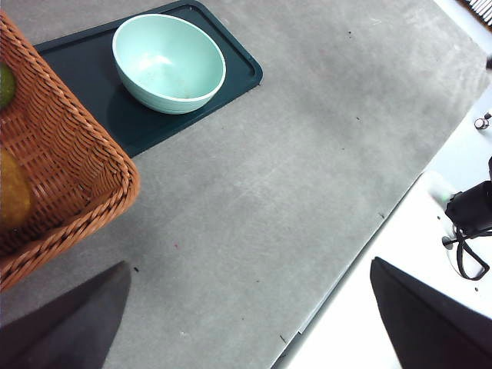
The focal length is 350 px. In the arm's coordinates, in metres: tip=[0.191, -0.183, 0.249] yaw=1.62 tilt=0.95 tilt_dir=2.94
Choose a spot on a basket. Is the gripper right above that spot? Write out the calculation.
Basket: at (84, 181)
Where the gripper would land: (171, 349)
Gap right in the picture ~ -0.099 m
Gap up in the picture ~ 0.136 m
Picture right, in the arm's axes = (cos(yaw), sin(yaw)) = (cos(1.62), sin(1.62)) = (-0.049, 0.999)
Picture up, in the arm's axes = (-sin(yaw), cos(yaw)) = (-0.999, -0.049)
Move = gap right * picture right + gap up * picture up = -0.099 * (-0.049, 0.999) + 0.136 * (-0.999, -0.049) = (-0.131, -0.106) m
Target = tip + move = (0.191, -0.183) + (-0.131, -0.106) = (0.060, -0.289) m
Distance to move = sqrt((-0.131)**2 + (-0.106)**2) = 0.169 m
Lined up (within 0.02 m)? 0.169 >= 0.02, so no
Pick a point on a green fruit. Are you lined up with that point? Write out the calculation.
Green fruit: at (8, 80)
Where the gripper would land: (171, 349)
Gap right in the picture ~ -0.175 m
Gap up in the picture ~ 0.204 m
Picture right, in the arm's axes = (cos(yaw), sin(yaw)) = (cos(1.62), sin(1.62)) = (-0.049, 0.999)
Picture up, in the arm's axes = (-sin(yaw), cos(yaw)) = (-0.999, -0.049)
Move = gap right * picture right + gap up * picture up = -0.175 * (-0.049, 0.999) + 0.204 * (-0.999, -0.049) = (-0.195, -0.185) m
Target = tip + move = (0.191, -0.183) + (-0.195, -0.185) = (-0.004, -0.368) m
Distance to move = sqrt((-0.195)**2 + (-0.185)**2) = 0.269 m
Lined up (within 0.02 m)? 0.269 >= 0.02, so no
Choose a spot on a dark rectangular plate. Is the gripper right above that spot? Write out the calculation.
Dark rectangular plate: at (81, 58)
Where the gripper would land: (171, 349)
Gap right in the picture ~ -0.140 m
Gap up in the picture ~ 0.297 m
Picture right, in the arm's axes = (cos(yaw), sin(yaw)) = (cos(1.62), sin(1.62)) = (-0.049, 0.999)
Picture up, in the arm's axes = (-sin(yaw), cos(yaw)) = (-0.999, -0.049)
Move = gap right * picture right + gap up * picture up = -0.140 * (-0.049, 0.999) + 0.297 * (-0.999, -0.049) = (-0.290, -0.154) m
Target = tip + move = (0.191, -0.183) + (-0.290, -0.154) = (-0.099, -0.337) m
Distance to move = sqrt((-0.290)**2 + (-0.154)**2) = 0.328 m
Lined up (within 0.02 m)? 0.328 >= 0.02, so no
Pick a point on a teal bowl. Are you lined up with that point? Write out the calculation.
Teal bowl: at (170, 63)
Where the gripper would land: (171, 349)
Gap right in the picture ~ -0.041 m
Gap up in the picture ~ 0.317 m
Picture right, in the arm's axes = (cos(yaw), sin(yaw)) = (cos(1.62), sin(1.62)) = (-0.049, 0.999)
Picture up, in the arm's axes = (-sin(yaw), cos(yaw)) = (-0.999, -0.049)
Move = gap right * picture right + gap up * picture up = -0.041 * (-0.049, 0.999) + 0.317 * (-0.999, -0.049) = (-0.315, -0.056) m
Target = tip + move = (0.191, -0.183) + (-0.315, -0.056) = (-0.124, -0.239) m
Distance to move = sqrt((-0.315)**2 + (-0.056)**2) = 0.320 m
Lined up (within 0.02 m)? 0.320 >= 0.02, so no
